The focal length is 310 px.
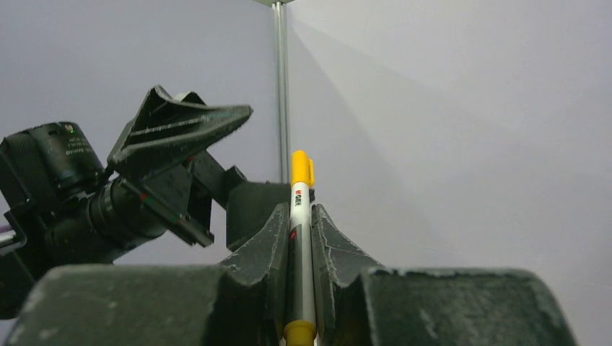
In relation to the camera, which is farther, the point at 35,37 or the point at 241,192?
the point at 35,37

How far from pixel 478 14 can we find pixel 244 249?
2.477ft

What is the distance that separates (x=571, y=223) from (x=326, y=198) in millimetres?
578

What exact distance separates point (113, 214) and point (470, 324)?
260 mm

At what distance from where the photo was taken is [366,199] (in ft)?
2.850

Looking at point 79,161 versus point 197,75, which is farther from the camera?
point 197,75

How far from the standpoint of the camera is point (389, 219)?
32.72 inches

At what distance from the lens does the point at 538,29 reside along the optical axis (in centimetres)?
57.9

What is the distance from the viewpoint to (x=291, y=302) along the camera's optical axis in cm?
9.5

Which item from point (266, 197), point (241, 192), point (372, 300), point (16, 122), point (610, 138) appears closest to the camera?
point (372, 300)

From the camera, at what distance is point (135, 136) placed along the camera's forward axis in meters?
0.194

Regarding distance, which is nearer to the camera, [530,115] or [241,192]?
[241,192]

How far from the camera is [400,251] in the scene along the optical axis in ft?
2.691

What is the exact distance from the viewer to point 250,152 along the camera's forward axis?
3.142 feet

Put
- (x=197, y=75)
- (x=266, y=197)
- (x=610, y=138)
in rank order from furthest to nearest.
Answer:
(x=197, y=75)
(x=610, y=138)
(x=266, y=197)

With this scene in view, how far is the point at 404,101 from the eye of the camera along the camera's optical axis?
30.20 inches

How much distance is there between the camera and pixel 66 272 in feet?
0.114

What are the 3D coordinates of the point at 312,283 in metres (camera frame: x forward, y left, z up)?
(0.103, -0.003, -0.036)

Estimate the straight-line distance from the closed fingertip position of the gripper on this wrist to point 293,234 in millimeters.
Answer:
23

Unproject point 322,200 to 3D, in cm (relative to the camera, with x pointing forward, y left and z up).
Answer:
(97.5, -5.6, -8.3)

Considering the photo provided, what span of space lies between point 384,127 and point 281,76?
0.394 meters

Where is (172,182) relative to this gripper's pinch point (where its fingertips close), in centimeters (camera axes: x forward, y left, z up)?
(7.1, 9.1, 1.1)

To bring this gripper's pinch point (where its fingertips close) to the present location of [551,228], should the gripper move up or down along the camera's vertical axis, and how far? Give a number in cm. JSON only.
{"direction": "down", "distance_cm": 9.0}

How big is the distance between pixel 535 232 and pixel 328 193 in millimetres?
519

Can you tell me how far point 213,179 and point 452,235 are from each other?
2.074 ft

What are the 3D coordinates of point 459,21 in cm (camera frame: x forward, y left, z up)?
(66.6, -33.4, 32.8)

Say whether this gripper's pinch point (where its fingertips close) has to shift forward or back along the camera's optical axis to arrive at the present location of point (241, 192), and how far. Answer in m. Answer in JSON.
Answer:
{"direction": "forward", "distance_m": 0.119}
